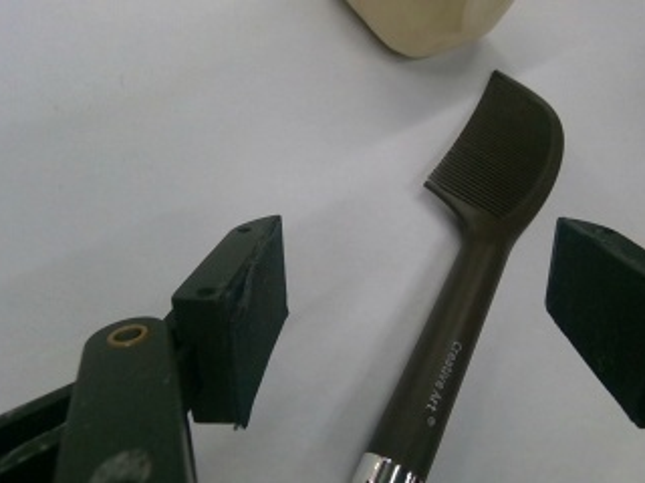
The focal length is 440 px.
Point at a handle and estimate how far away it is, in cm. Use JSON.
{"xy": [410, 429], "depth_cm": 12.5}
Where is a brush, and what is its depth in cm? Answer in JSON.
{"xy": [492, 176], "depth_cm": 19.7}
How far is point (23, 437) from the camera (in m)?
0.061
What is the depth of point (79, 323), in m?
0.126
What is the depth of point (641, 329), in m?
0.075
